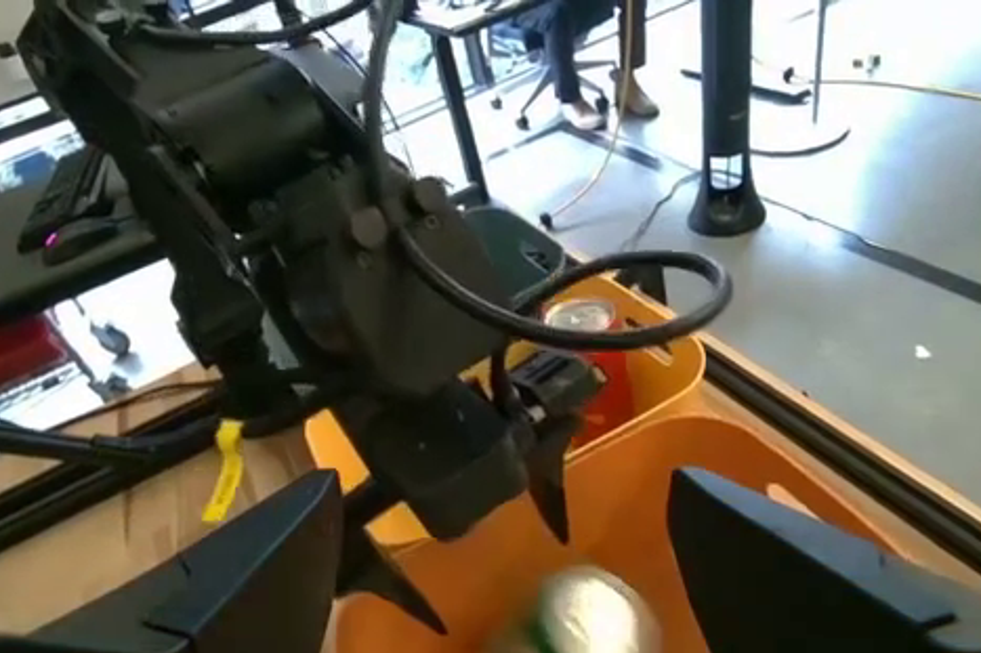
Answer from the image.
Operator: Could you tell me how far to the left or right the red can is from the fingers, in inches? Format: JSON Count left as positive.
Robot: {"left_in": -3.1}
Operator: In the direction the fingers point, how far is the red can ahead of the jaws, in inches? Format: JSON
Robot: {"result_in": 16.2}
